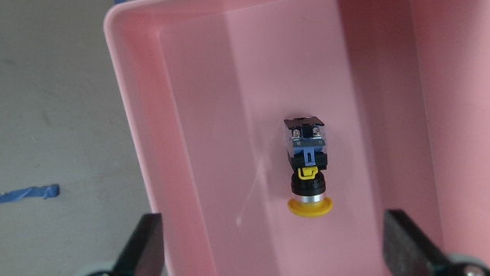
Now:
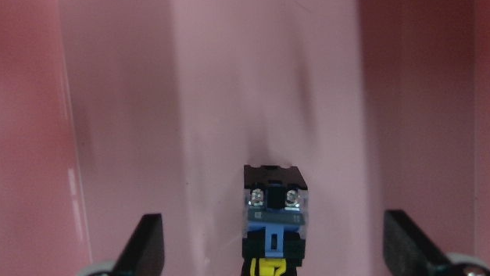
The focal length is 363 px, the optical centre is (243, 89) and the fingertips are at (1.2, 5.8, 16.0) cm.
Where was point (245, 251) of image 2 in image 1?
[294, 165]
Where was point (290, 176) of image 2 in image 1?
[313, 120]
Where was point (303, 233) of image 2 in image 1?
[325, 150]
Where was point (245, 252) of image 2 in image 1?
[294, 166]
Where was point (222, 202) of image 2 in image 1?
[272, 144]
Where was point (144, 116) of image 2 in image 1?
[219, 96]
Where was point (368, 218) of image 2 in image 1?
[362, 141]
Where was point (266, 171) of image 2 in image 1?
[298, 120]
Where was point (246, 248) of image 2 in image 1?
[294, 163]
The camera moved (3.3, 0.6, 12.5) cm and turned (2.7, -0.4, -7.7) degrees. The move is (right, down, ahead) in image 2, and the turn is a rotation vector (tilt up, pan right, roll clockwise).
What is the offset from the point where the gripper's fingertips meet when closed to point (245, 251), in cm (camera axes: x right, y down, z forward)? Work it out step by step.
Match in image 1: (294, 165)
Lens distortion: small
With the camera's turn undone = (294, 165) rotated by (-2.7, 0.4, 7.7) degrees = (285, 190)
Disparity in y = 190 - 251 = -61 px
Pixels from centre = 190 - 89 = 101 px
Depth = (focal length * move down - pixels from centre * move ahead) / disparity = (363 * 0.6 - 101 * 12.5) / (-61) = (217.8 - 1262.5) / (-61) = -1044.7 / (-61) = 17.1 cm
Right of the camera = (x - centre x) * depth / focal length = (245 - 243) * 17.1 / 363 = 0.1 cm
Down from the camera = (y - centre y) * depth / focal length = (251 - 89) * 17.1 / 363 = 7.6 cm
From the fingertips = (right, down, depth) - fingertips = (0.1, 7.6, 17.1) - (1.2, 5.8, 16.0) = (-1.1, 1.8, 1.1) cm
Between the fingers? no
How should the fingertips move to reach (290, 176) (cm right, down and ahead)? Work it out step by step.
Match in image 1: (313, 120)
Lens distortion: small
With the camera's turn undone = (313, 120) rotated by (-2.7, 0.4, 7.7) degrees = (310, 147)
Disparity in y = 147 - 176 = -29 px
Pixels from centre = 147 - 89 = 58 px
Depth = (focal length * move down - pixels from centre * move ahead) / disparity = (363 * 0.6 - 58 * 12.5) / (-29) = (217.8 - 725) / (-29) = -507.2 / (-29) = 17.5 cm
Right of the camera = (x - centre x) * depth / focal length = (290 - 243) * 17.5 / 363 = 2.3 cm
Down from the camera = (y - centre y) * depth / focal length = (176 - 89) * 17.5 / 363 = 4.2 cm
From the fingertips = (right, down, depth) - fingertips = (2.3, 4.2, 17.5) - (1.2, 5.8, 16.0) = (1.1, -1.6, 1.5) cm
Between the fingers? no
